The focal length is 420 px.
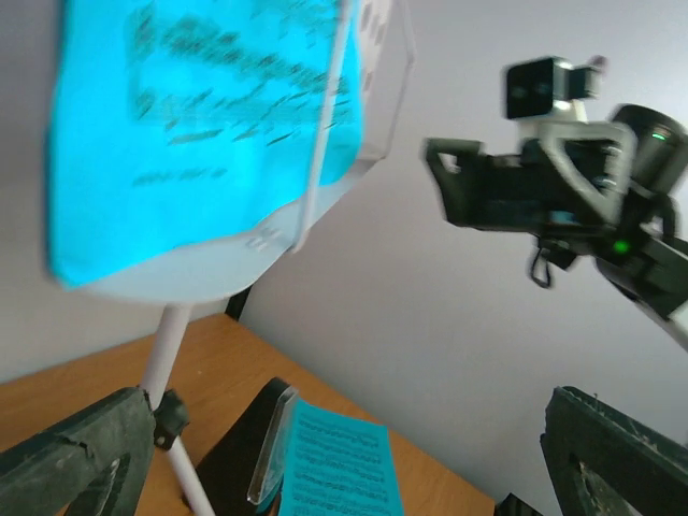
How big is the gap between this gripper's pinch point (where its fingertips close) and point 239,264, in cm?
5.8

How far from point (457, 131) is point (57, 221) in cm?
78.7

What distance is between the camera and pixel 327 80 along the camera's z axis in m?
0.205

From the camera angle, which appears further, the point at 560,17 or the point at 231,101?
the point at 560,17

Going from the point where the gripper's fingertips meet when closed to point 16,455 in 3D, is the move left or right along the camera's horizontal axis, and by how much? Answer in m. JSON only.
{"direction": "left", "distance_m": 0.050}

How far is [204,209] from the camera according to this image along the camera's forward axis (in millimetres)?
126

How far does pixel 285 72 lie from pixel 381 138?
682mm

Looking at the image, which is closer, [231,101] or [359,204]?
[231,101]

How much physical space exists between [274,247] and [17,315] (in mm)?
599

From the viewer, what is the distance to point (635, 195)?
13.39 inches

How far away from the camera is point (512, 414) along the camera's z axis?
31.45 inches

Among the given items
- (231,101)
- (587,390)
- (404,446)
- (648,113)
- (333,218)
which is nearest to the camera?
(231,101)

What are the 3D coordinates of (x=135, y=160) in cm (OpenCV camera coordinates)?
(-4.9, -2.4, 10.1)

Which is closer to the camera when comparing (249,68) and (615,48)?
(249,68)

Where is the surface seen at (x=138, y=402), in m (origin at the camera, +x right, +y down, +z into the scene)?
(-0.043, 0.031, 0.089)

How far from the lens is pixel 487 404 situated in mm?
817

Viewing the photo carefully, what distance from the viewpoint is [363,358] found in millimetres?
919

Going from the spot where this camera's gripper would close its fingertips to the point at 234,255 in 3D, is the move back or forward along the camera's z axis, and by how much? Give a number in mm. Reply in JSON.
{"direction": "forward", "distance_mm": 38}

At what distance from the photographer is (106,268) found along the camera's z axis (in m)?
0.099

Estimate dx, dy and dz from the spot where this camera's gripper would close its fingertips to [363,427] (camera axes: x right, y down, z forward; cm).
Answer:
(4.5, 29.6, 73.1)

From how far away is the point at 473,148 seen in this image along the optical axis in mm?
324

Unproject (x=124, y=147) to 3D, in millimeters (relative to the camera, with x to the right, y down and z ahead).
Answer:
(-51, -26, 98)

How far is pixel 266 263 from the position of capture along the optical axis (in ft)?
0.447

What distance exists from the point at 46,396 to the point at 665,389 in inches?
38.03

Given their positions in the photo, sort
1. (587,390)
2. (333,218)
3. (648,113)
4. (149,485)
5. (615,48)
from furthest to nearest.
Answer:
(333,218) → (587,390) → (615,48) → (149,485) → (648,113)

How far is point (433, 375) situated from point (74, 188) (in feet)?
2.772

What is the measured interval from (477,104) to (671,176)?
480mm
